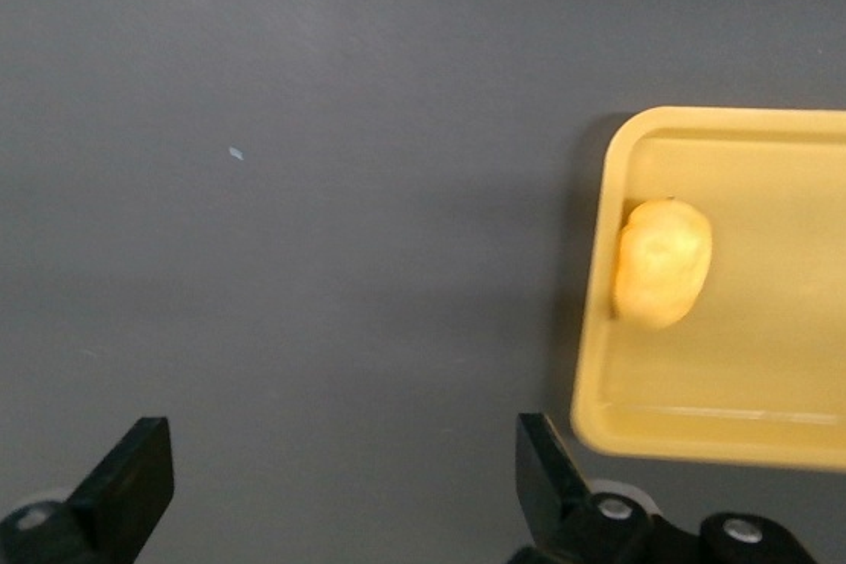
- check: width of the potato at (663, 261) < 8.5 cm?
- yes
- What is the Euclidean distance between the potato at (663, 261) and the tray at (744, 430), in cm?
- 17.8 cm
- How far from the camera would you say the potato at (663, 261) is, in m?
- 0.388 m
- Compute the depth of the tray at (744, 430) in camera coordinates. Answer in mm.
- 454 mm
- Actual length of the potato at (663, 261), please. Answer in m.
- 0.087 m
